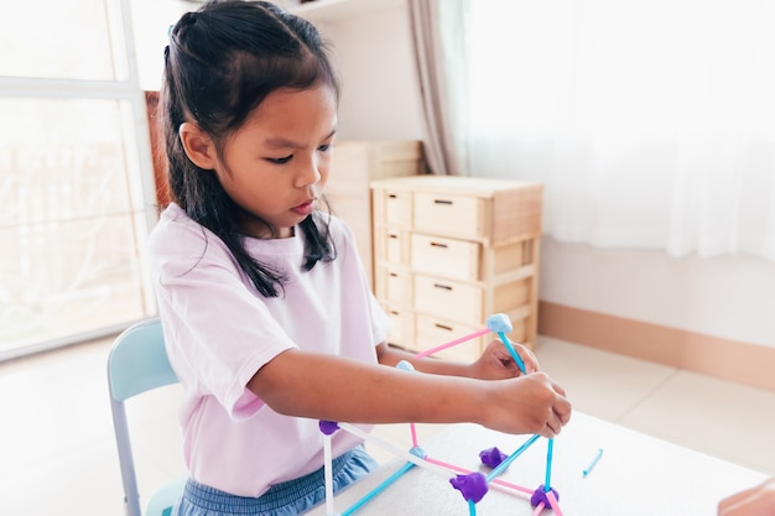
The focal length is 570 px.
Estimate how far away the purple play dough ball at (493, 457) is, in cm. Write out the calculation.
Opposite edges: (482, 464), (499, 449)
Real size ≈ 2.4 cm
Size in the image = √((499 - 482)² + (464 - 449)²) = 23 px
Depth = focal length · real size / size in the image = 570 · 2.4 / 23 = 59.5 cm
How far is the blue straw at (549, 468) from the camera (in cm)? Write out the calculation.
Opposite edges: (550, 438), (547, 492)
Real size ≈ 4.9 cm
Size in the image = √((550 - 547)² + (492 - 438)²) = 54 px
Depth = focal length · real size / size in the image = 570 · 4.9 / 54 = 51.7 cm
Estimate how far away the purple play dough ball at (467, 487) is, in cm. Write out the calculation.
Opposite edges: (449, 482), (487, 482)
Real size ≈ 2.7 cm
Size in the image = 487 - 449 = 38 px
Depth = focal length · real size / size in the image = 570 · 2.7 / 38 = 40.5 cm
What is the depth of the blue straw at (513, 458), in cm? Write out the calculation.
Opposite edges: (487, 480), (538, 435)
Real size ≈ 5.7 cm
Size in the image = √((538 - 487)² + (480 - 435)²) = 68 px
Depth = focal length · real size / size in the image = 570 · 5.7 / 68 = 47.8 cm
